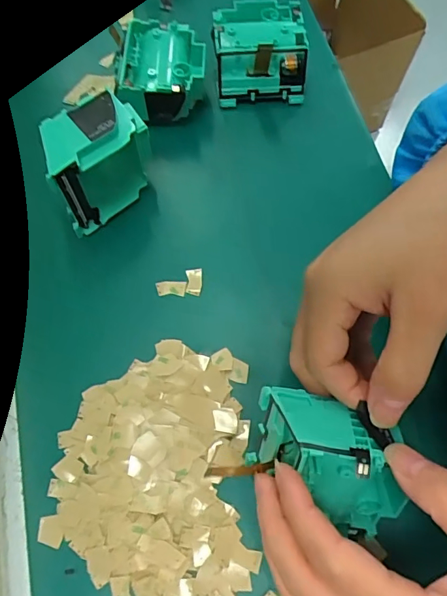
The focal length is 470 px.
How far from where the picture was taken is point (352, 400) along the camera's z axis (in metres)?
0.230

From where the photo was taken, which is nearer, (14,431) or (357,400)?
(357,400)

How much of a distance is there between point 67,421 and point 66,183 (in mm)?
151

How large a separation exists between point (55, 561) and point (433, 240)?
0.263 m

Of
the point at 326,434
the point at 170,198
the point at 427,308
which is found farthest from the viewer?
the point at 170,198

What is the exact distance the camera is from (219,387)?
0.300 meters

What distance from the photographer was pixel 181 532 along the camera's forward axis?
268mm

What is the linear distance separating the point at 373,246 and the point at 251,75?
22.7 cm

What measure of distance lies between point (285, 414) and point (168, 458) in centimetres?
9.0

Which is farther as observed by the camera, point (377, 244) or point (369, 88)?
point (369, 88)

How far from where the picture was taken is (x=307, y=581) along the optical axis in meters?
0.206

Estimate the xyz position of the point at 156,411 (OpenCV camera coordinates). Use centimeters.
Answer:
(-4.1, 7.0, 29.0)

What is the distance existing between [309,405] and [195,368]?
0.090 metres

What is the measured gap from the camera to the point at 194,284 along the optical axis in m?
0.334

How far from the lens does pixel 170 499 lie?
0.899 ft

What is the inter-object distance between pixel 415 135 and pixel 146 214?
0.192 metres

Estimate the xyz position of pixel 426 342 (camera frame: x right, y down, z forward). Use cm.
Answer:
(8.8, 1.9, 20.3)

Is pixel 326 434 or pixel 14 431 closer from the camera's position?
pixel 326 434

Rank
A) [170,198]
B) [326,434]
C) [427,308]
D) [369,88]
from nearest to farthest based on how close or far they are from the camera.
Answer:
1. [427,308]
2. [326,434]
3. [170,198]
4. [369,88]

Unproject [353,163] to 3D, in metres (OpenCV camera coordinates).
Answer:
(0.104, -0.108, 0.374)

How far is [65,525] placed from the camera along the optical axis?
10.72 inches

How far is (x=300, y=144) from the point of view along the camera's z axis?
0.387 meters

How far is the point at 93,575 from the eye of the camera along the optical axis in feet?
0.863
